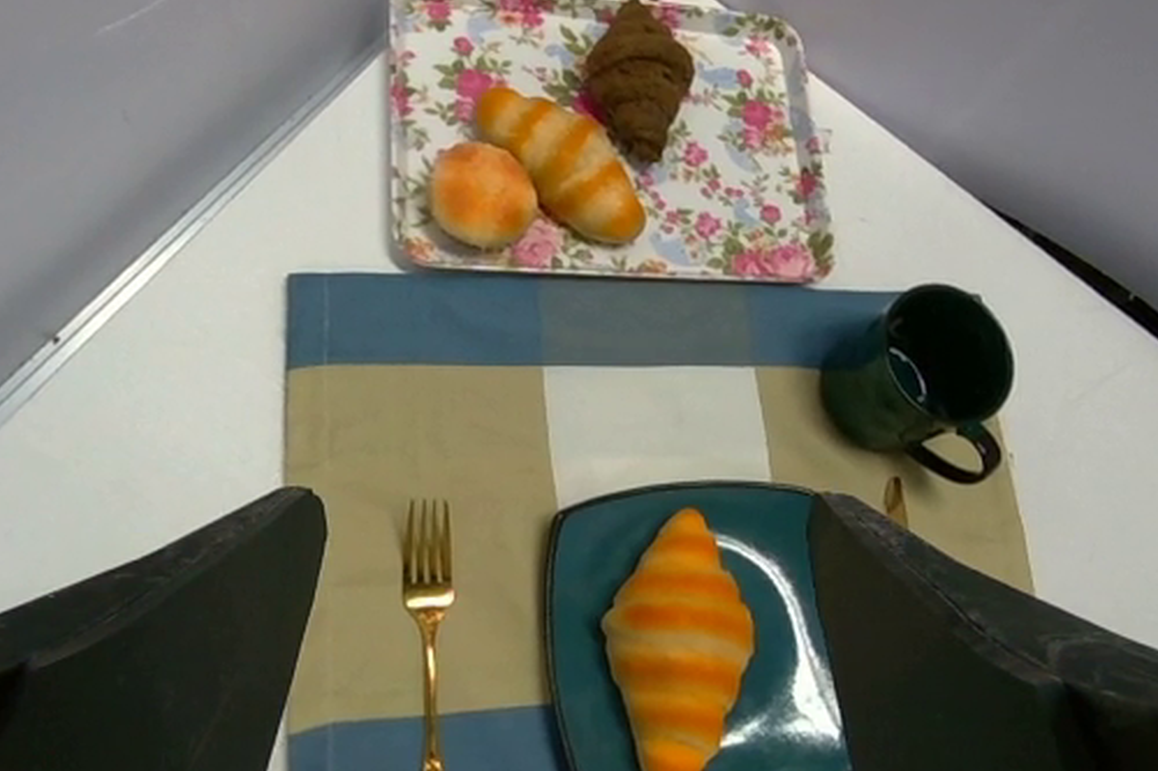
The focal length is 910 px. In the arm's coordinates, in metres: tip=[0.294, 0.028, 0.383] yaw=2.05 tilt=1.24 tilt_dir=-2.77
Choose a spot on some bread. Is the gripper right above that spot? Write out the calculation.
Bread: at (682, 628)
Spot straight below the gripper: (379, 662)
Gap right in the picture ≈ 0.148 m
Gap up in the picture ≈ 0.018 m
Picture right, in the arm's axes = (cos(yaw), sin(yaw)) = (cos(2.05), sin(2.05)) = (-0.461, 0.887)
Picture up, in the arm's axes = (-sin(yaw), cos(yaw)) = (-0.887, -0.461)
Move = gap right × picture right + gap up × picture up = 0.148 × (-0.461, 0.887) + 0.018 × (-0.887, -0.461) = (-0.084, 0.123) m
Goal = tip + move = (0.294, 0.028) + (-0.084, 0.123) = (0.210, 0.151) m
Distance to move = √((-0.084)² + 0.123²) = 0.149 m
Lined up (within 0.02 m)? 0.149 ≥ 0.02, so no
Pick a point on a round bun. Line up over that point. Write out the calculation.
Round bun: at (485, 204)
Spot straight below the gripper: (379, 662)
Gap right in the picture ≈ 0.036 m
Gap up in the picture ≈ 0.261 m
Picture right, in the arm's axes = (cos(yaw), sin(yaw)) = (cos(2.05), sin(2.05)) = (-0.461, 0.887)
Picture up, in the arm's axes = (-sin(yaw), cos(yaw)) = (-0.887, -0.461)
Move = gap right × picture right + gap up × picture up = 0.036 × (-0.461, 0.887) + 0.261 × (-0.887, -0.461) = (-0.248, -0.088) m
Goal = tip + move = (0.294, 0.028) + (-0.248, -0.088) = (0.046, -0.060) m
Distance to move = √((-0.248)² + (-0.088)²) = 0.263 m
Lined up before the move (within 0.02 m)? 0.263 ≥ 0.02, so no
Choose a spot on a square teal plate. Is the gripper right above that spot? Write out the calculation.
Square teal plate: at (783, 755)
Spot straight below the gripper: (379, 662)
Gap right in the picture ≈ 0.224 m
Gap up in the picture ≈ -0.046 m
Picture right, in the arm's axes = (cos(yaw), sin(yaw)) = (cos(2.05), sin(2.05)) = (-0.461, 0.887)
Picture up, in the arm's axes = (-sin(yaw), cos(yaw)) = (-0.887, -0.461)
Move = gap right × picture right + gap up × picture up = 0.224 × (-0.461, 0.887) + (-0.046) × (-0.887, -0.461) = (-0.062, 0.220) m
Goal = tip + move = (0.294, 0.028) + (-0.062, 0.220) = (0.232, 0.248) m
Distance to move = √((-0.062)² + 0.220²) = 0.229 m
Lined up (within 0.02 m)? 0.229 ≥ 0.02, so no
